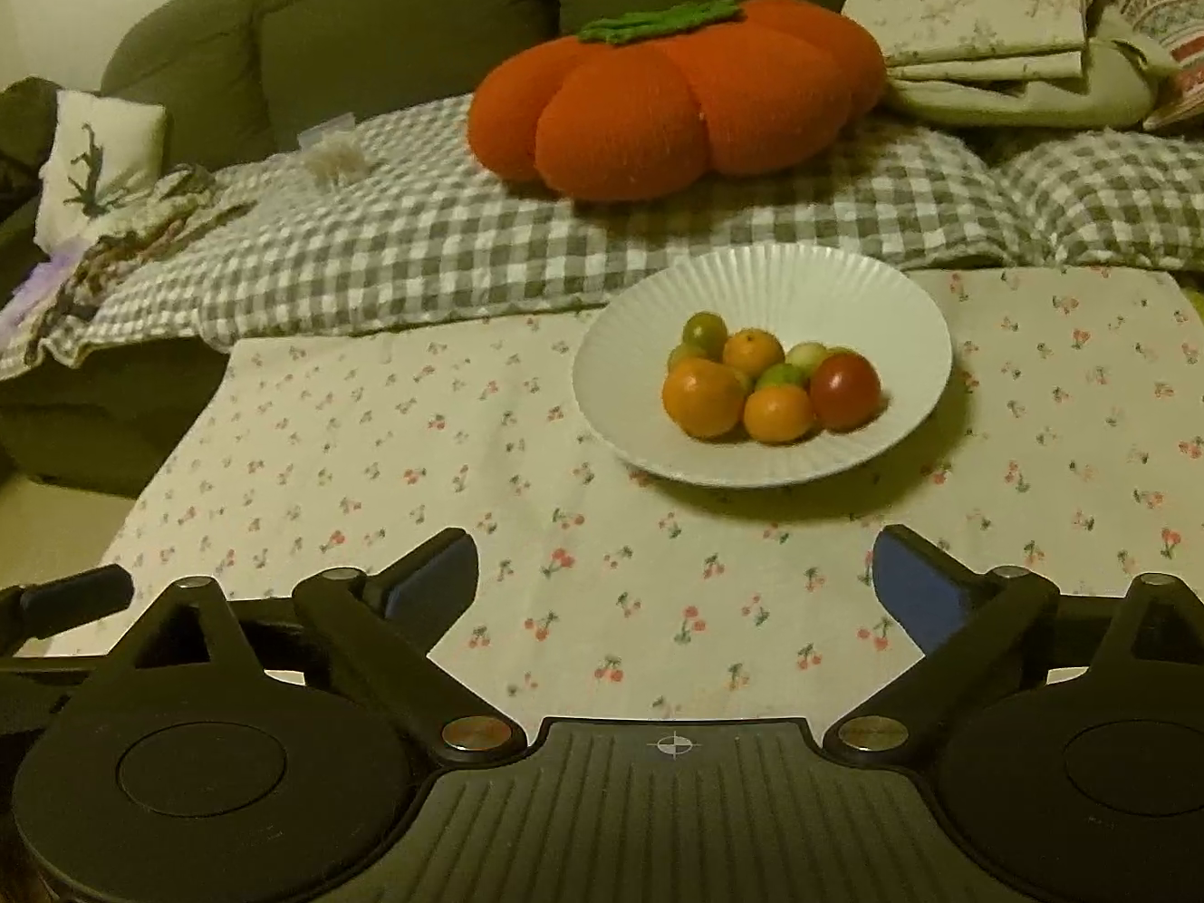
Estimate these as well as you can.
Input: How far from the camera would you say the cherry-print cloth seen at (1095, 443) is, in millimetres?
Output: 318 mm
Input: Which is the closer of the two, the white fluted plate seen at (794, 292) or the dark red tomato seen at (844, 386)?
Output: The dark red tomato
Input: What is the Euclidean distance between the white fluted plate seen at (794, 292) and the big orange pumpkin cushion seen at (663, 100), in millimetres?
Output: 163 mm
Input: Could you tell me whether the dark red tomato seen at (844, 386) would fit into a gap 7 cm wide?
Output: Yep
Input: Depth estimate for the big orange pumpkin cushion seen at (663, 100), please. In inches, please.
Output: 17.6 in
